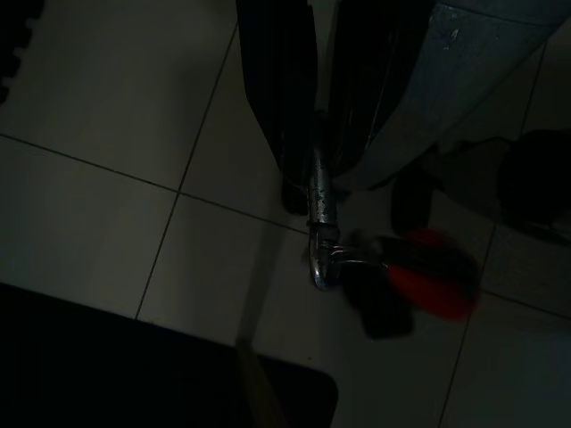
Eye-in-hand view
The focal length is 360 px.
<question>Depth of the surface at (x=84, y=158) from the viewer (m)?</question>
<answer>Roughly 0.621m from the viewpoint.</answer>
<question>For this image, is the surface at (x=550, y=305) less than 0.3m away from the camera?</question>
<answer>No.</answer>
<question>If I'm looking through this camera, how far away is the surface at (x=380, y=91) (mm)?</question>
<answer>I'd estimate 74mm.</answer>
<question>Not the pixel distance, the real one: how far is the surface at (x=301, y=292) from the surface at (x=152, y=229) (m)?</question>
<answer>Straight line: 0.288m.</answer>
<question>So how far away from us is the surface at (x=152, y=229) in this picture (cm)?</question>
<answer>It's 62.8cm away.</answer>
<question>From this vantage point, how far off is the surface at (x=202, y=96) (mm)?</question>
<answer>Maybe 635mm.</answer>
